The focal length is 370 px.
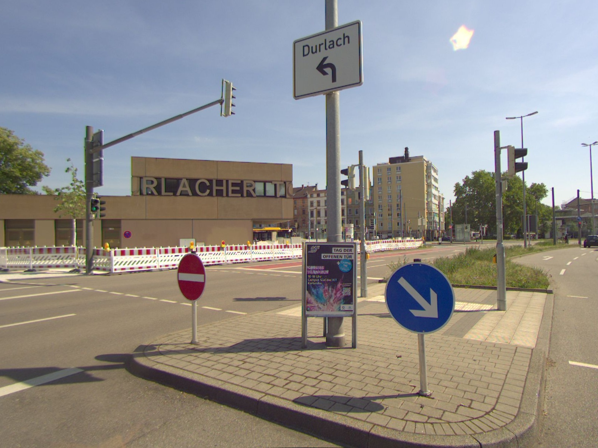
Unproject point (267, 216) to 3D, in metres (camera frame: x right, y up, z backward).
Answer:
(-2.71, 0.59, -32.00)

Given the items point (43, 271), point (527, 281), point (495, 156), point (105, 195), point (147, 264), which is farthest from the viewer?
point (105, 195)

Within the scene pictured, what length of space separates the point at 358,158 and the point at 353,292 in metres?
3.20

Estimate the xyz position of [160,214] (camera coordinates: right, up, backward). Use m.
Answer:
(-10.83, 0.68, -29.24)

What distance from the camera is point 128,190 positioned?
2849 centimetres

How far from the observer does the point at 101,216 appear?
28.4m

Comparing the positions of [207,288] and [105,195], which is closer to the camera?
[207,288]

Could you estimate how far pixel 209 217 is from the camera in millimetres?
30251

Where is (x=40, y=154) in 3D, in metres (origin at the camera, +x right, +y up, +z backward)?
(-47.42, 12.30, -69.21)

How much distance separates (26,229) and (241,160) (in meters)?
16.2

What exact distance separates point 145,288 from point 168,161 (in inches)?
857

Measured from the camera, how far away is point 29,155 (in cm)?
6450

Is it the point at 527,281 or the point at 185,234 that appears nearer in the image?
the point at 527,281

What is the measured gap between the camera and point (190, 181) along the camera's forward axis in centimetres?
3015

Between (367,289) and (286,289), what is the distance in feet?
7.17

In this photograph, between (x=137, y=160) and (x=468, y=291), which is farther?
(x=137, y=160)

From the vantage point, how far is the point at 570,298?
322 inches

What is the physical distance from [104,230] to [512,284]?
27603 millimetres

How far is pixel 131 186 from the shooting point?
28679mm

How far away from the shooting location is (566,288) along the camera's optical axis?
954 cm

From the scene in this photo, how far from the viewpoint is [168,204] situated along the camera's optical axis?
2941 cm

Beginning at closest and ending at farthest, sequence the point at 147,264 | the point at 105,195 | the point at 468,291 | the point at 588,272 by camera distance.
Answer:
1. the point at 468,291
2. the point at 588,272
3. the point at 147,264
4. the point at 105,195

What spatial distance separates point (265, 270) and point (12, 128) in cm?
7470
